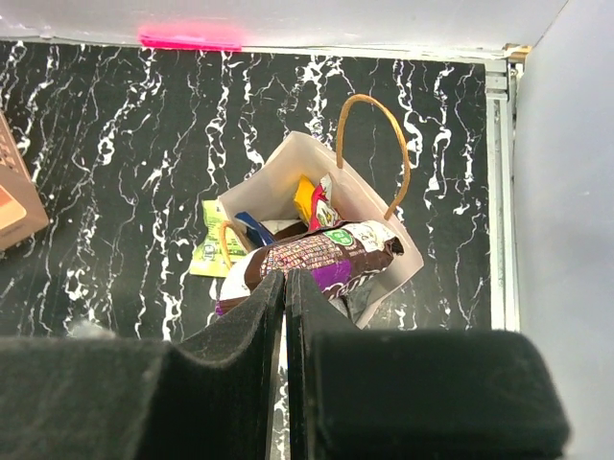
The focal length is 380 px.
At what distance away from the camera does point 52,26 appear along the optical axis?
23.02 inches

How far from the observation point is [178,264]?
0.489 metres

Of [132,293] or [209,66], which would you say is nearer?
[132,293]

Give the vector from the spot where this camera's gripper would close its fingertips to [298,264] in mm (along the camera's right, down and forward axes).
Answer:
(4, -2, 29)

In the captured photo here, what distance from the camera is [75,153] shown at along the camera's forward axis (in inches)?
21.22

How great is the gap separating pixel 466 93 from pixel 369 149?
0.166 meters

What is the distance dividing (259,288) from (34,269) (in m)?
0.515

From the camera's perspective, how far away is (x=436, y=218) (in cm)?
49.0

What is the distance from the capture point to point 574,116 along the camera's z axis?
41.6 centimetres

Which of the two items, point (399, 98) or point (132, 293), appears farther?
point (399, 98)

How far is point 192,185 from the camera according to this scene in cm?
51.7

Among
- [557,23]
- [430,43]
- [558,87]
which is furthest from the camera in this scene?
[430,43]

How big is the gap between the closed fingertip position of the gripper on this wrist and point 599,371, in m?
0.346

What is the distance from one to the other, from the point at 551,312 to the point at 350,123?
343 millimetres

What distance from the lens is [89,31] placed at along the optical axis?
582 millimetres

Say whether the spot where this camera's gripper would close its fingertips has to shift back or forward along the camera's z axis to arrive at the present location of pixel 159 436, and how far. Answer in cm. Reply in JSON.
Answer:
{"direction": "back", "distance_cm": 11.5}

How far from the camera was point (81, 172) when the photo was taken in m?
0.531

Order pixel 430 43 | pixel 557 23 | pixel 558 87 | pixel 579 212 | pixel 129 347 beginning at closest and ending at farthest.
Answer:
pixel 129 347 < pixel 579 212 < pixel 558 87 < pixel 557 23 < pixel 430 43

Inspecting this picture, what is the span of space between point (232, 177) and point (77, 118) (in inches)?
10.22

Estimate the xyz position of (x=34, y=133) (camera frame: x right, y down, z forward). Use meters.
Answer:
(-0.404, -0.148, 0.551)

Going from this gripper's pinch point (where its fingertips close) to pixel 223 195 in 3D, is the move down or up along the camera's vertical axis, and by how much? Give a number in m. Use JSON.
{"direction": "up", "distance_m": 0.046}

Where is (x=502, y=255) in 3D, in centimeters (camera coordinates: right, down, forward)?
(25.0, 2.8, 48.1)

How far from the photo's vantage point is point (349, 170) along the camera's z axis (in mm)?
322

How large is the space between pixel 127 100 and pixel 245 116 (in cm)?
18.3

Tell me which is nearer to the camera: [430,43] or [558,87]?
[558,87]

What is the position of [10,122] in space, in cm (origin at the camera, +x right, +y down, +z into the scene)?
(-44.5, -16.7, 55.8)

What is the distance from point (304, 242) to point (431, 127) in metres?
0.400
